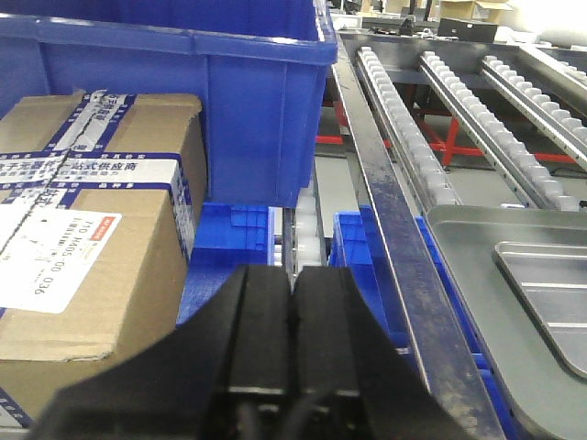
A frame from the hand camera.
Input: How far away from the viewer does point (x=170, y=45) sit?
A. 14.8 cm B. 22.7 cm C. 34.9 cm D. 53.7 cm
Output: C.
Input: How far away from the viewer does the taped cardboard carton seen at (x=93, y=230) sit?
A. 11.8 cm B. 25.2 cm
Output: B.
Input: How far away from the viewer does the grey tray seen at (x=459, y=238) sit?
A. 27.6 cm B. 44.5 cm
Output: B.
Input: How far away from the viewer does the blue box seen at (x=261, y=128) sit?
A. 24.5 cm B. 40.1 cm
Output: B.
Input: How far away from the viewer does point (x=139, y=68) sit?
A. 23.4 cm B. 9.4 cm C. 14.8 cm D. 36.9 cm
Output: D.
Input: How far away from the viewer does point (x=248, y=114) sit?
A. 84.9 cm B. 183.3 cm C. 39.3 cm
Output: C.
